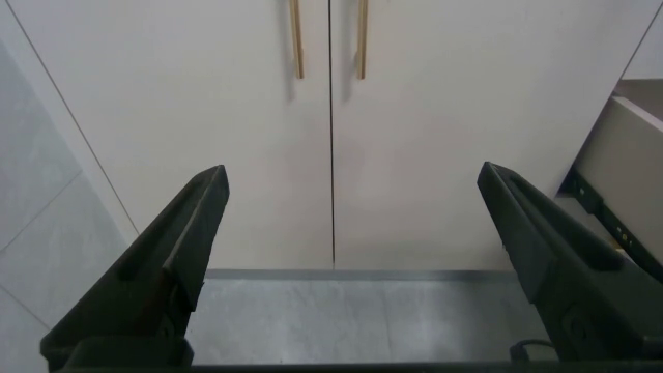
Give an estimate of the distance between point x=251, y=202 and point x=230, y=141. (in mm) 139 millimeters
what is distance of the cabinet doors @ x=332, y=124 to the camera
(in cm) 54.2 centimeters
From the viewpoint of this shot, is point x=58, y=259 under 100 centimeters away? Yep
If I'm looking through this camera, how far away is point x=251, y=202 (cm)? 65.5 centimeters
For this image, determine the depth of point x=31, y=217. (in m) 0.515 meters
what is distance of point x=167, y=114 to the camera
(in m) 0.531 meters
